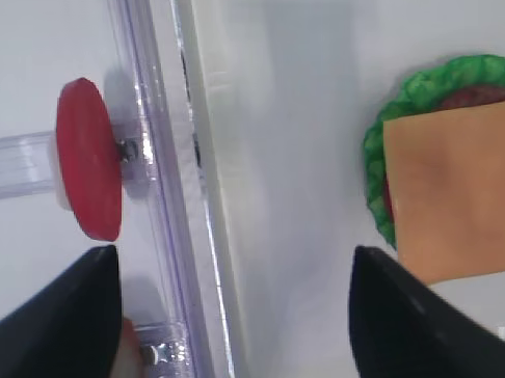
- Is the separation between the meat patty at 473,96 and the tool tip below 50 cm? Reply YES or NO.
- YES
